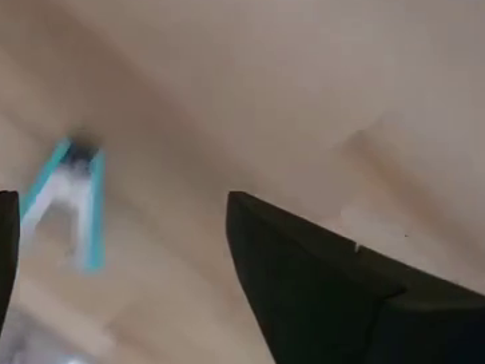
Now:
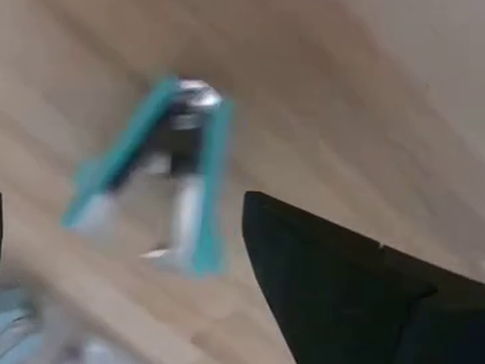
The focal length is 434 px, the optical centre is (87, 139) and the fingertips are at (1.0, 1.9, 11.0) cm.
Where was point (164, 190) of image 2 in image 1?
[68, 213]
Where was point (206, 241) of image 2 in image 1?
[93, 244]
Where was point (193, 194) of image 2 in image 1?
[86, 216]
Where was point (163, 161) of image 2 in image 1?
[67, 194]
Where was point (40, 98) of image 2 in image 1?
out of view
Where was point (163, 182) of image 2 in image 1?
[68, 208]
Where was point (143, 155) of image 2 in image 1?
[54, 190]
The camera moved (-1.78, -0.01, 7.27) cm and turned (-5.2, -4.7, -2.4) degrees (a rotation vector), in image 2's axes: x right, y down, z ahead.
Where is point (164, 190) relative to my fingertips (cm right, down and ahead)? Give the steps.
In image 1: (68, 213)
Lens distortion: small
Without the rotation = (68, 213) rotated by (5.2, 4.7, 2.4) degrees = (101, 173)
Disparity in x = 101 - 164 = -63 px
Pixels from centre = 101 - 87 = 14 px
Depth = (focal length · move right - pixels from centre · move ahead) / disparity = (434 · (-1.78) - 14 · 7.27) / (-63) = (-772.52 - 101.78) / (-63) = -874.3 / (-63) = 13.9 cm
Right of the camera = (x - centre x) · depth / focal length = (164 - 87) · 13.9 / 434 = 2.5 cm
Down from the camera = (y - centre y) · depth / focal length = (190 - 139) · 13.9 / 434 = 1.6 cm
Offset = (right, down, depth) - fingertips = (2.5, 1.6, 13.9) - (1.0, 1.9, 11.0) = (1.5, -0.3, 2.9) cm
Between the fingers? no
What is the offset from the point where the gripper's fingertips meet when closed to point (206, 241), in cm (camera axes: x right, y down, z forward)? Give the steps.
In image 1: (93, 244)
Lens distortion: small
Without the rotation = (93, 244) rotated by (5.2, 4.7, 2.4) degrees = (125, 204)
Disparity in x = 125 - 206 = -81 px
Pixels from centre = 125 - 87 = 38 px
Depth = (focal length · move right - pixels from centre · move ahead) / disparity = (434 · (-1.78) - 38 · 7.27) / (-81) = (-772.52 - 276.26) / (-81) = -1048.78 / (-81) = 12.9 cm
Right of the camera = (x - centre x) · depth / focal length = (206 - 87) · 12.9 / 434 = 3.5 cm
Down from the camera = (y - centre y) · depth / focal length = (241 - 139) · 12.9 / 434 = 3.0 cm
Offset = (right, down, depth) - fingertips = (3.5, 3.0, 12.9) - (1.0, 1.9, 11.0) = (2.5, 1.1, 1.9) cm
Between the fingers? no
